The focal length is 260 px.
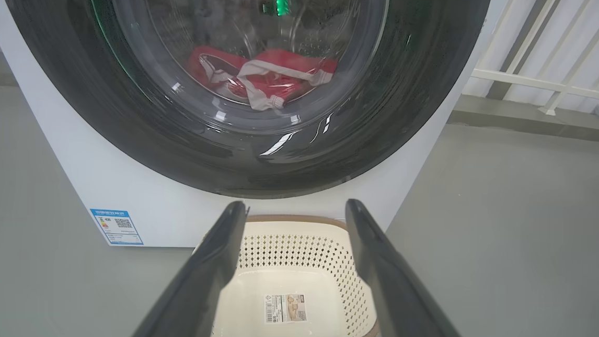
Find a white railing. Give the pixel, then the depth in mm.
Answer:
(546, 82), 1254 mm

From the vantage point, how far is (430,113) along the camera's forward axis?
1.077ft

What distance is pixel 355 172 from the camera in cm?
37.6

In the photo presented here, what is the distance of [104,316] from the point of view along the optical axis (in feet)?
1.494

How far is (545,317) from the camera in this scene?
54.2 centimetres

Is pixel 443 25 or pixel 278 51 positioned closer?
pixel 443 25

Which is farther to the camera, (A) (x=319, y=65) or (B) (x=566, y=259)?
(B) (x=566, y=259)

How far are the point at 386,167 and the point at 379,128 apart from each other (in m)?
0.127

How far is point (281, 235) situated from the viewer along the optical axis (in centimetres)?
52.1

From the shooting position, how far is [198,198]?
0.464m

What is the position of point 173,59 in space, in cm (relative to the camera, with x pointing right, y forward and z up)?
(-19.6, 38.9, 17.0)

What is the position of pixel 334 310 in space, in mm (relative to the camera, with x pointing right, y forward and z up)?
(69, 507, -280)

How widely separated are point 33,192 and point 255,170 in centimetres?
70.2

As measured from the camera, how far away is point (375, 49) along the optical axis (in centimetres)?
32.2

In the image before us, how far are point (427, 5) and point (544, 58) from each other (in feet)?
4.880

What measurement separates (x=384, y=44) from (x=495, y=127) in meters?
1.264

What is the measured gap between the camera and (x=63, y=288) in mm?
482

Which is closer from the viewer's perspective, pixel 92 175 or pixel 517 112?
pixel 92 175
